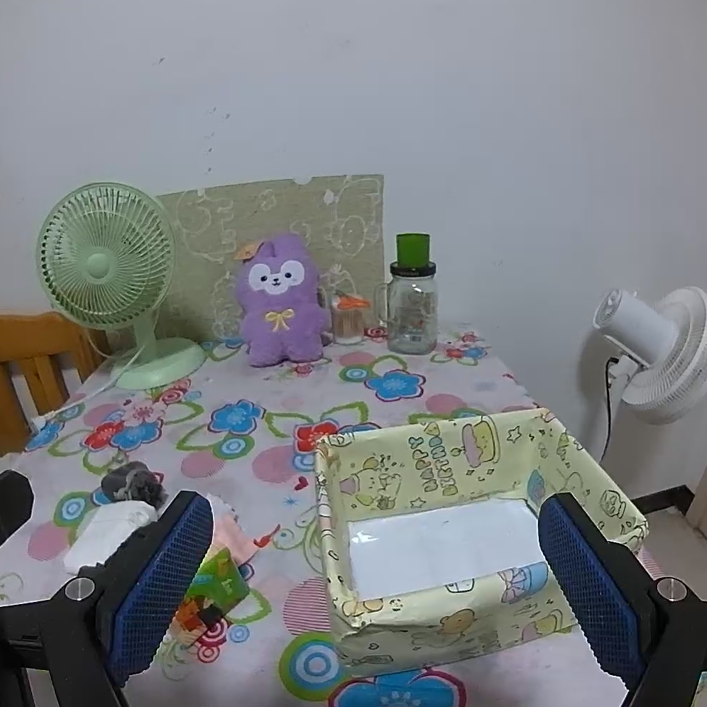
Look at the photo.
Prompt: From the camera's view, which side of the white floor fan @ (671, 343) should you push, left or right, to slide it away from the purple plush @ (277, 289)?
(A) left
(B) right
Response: A

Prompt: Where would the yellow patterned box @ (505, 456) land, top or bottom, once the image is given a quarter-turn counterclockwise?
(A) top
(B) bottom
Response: A

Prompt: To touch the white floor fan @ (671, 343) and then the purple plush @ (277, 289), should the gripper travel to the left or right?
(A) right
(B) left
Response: B

